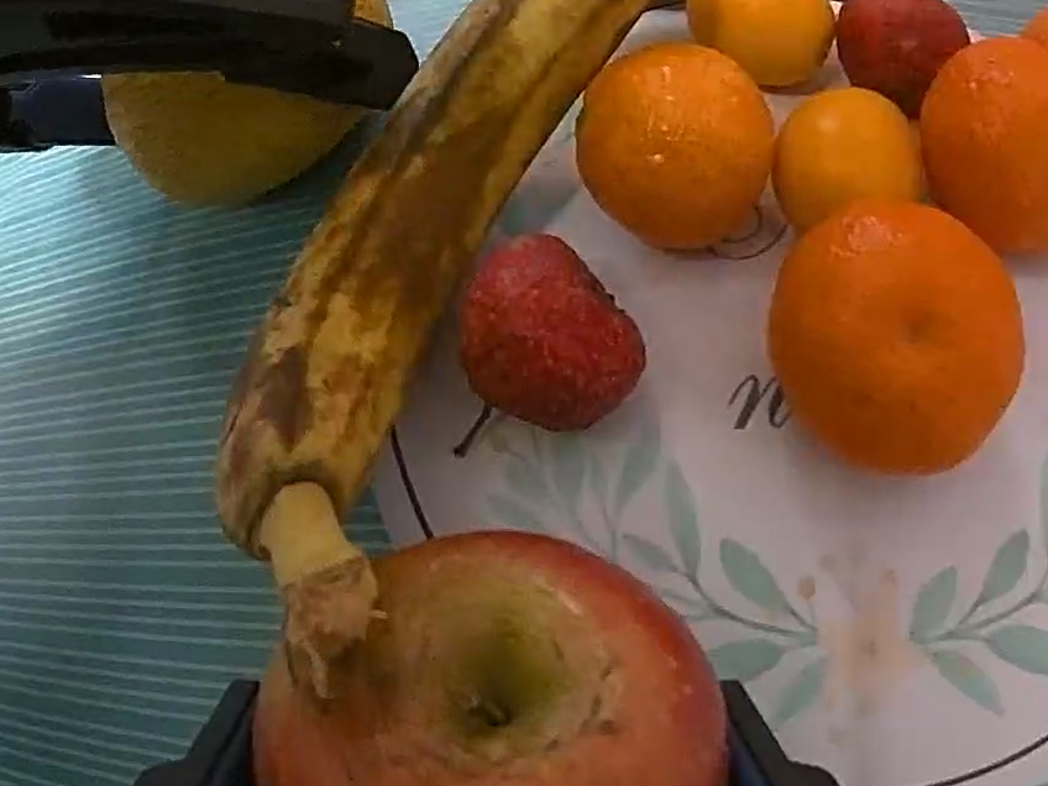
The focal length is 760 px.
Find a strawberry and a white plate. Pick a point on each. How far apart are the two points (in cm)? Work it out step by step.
Strawberry: at (545, 347), depth ≈ 12.3 cm
White plate: at (1038, 608), depth ≈ 11.3 cm
Offset in the image plane ≈ 10.5 cm
Depth offset = 12.3 − 11.3 = 1.0 cm
Straight-line distance = √(offset in the image plane² + depth offset²) = √(10.5² + 1.0²) = 10.5 cm
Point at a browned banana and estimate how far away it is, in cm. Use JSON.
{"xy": [431, 197], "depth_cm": 12.1}
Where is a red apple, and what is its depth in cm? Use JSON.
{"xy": [486, 754], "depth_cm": 8.1}
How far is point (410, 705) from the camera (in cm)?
8.6
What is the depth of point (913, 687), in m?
0.117
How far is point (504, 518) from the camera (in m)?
0.144
